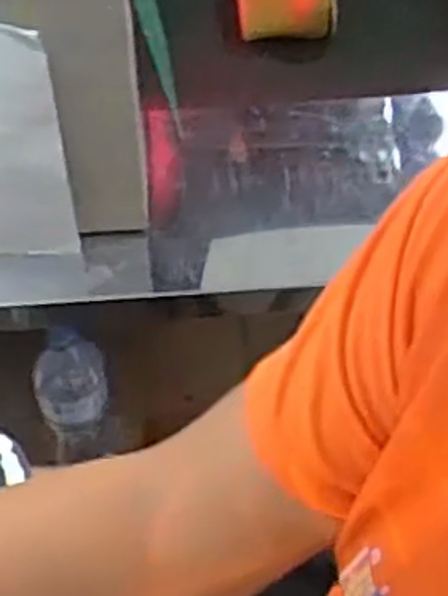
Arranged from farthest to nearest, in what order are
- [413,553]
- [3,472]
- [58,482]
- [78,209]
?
[78,209] → [3,472] → [58,482] → [413,553]

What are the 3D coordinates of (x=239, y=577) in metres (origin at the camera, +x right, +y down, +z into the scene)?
(0.007, 0.130, 0.418)

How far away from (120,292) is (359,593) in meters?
0.524

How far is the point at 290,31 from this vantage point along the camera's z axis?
3.479 feet

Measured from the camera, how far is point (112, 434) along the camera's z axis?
154.6cm

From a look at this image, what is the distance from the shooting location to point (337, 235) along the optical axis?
1.589m

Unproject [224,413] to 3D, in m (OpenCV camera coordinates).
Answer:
(0.000, 0.054, 0.424)

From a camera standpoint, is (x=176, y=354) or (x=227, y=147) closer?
(x=227, y=147)

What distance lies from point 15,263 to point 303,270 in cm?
78.5

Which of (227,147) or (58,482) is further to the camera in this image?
(227,147)

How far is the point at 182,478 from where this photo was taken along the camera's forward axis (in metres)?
0.420

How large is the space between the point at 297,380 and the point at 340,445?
0.104 ft

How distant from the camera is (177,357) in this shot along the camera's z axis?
1553mm

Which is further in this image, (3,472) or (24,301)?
(24,301)

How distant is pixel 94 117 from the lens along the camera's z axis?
2.486 ft

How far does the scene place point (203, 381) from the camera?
159.6 centimetres

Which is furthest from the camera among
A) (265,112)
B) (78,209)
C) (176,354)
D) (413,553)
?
(176,354)

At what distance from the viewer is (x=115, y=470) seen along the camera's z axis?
0.440 m

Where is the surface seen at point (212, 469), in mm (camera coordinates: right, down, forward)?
(-5, 79, 415)

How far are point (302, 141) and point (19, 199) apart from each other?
305mm

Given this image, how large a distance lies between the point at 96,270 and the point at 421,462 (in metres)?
0.578

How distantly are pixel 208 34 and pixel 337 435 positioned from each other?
84.3 centimetres

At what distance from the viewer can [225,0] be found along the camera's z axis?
3.701 ft
